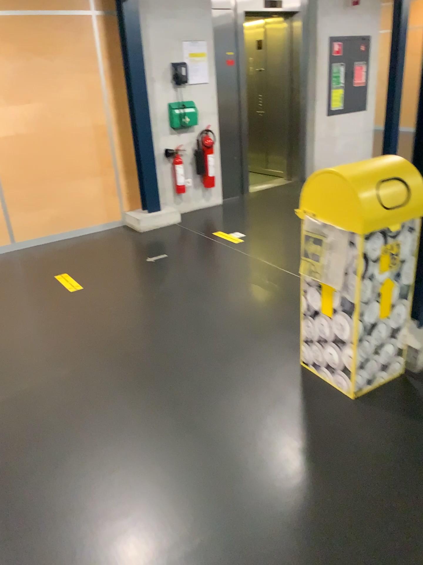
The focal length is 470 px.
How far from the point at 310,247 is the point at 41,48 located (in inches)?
135

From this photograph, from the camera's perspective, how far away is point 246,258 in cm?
398

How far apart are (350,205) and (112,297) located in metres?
2.05

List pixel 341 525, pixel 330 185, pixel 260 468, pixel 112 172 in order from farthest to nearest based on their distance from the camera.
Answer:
pixel 112 172 → pixel 330 185 → pixel 260 468 → pixel 341 525

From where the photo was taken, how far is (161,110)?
4.95m

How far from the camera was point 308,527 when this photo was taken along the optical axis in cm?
162

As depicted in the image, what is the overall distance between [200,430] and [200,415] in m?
0.11

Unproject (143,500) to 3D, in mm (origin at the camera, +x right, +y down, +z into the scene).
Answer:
(-254, 847, 1765)

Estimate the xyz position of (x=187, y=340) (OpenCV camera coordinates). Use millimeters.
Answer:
(-141, 385, 2838)

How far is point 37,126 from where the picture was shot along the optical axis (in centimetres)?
440

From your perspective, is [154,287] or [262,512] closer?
[262,512]

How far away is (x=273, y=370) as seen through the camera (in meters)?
2.49

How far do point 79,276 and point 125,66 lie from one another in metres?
2.25

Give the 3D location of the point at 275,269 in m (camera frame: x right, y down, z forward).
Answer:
(0.52, -0.06, 3.72)

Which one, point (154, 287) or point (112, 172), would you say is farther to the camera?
point (112, 172)

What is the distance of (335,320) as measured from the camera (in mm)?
2195

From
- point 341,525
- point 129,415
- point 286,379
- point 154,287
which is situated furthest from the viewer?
point 154,287

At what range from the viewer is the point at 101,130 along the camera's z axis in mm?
4770

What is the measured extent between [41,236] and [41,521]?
3.46 metres

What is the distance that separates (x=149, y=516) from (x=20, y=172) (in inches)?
144

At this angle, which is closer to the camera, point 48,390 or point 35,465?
point 35,465

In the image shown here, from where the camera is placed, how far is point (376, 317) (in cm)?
215

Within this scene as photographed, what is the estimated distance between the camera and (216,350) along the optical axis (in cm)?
270
